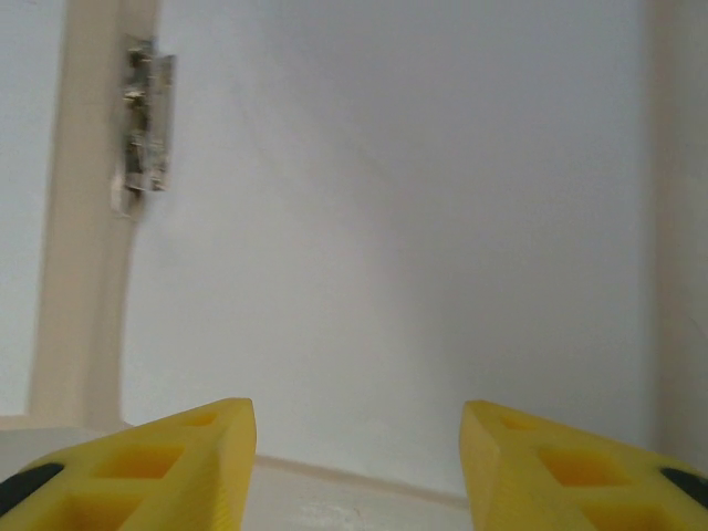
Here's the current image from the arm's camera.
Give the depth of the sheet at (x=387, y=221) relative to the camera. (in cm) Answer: about 16 cm
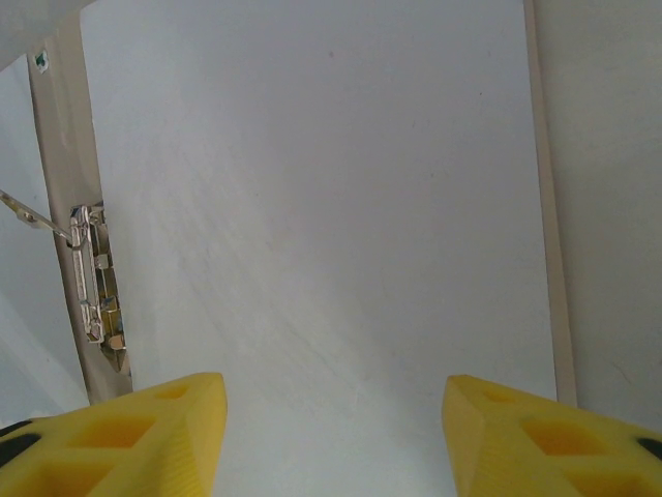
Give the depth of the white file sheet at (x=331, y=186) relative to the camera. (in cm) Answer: about 16 cm
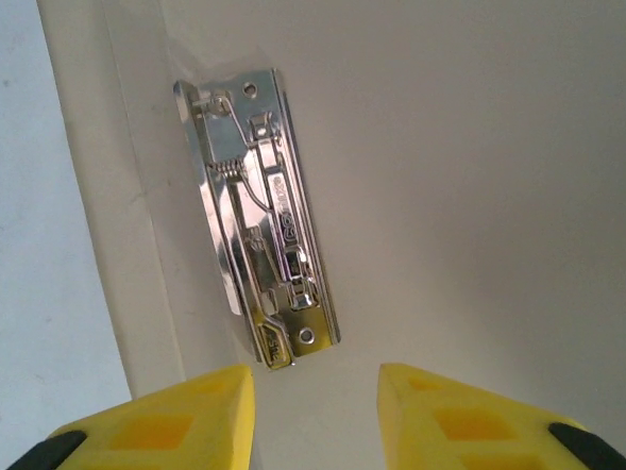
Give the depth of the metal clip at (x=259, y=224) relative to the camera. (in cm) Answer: about 14 cm
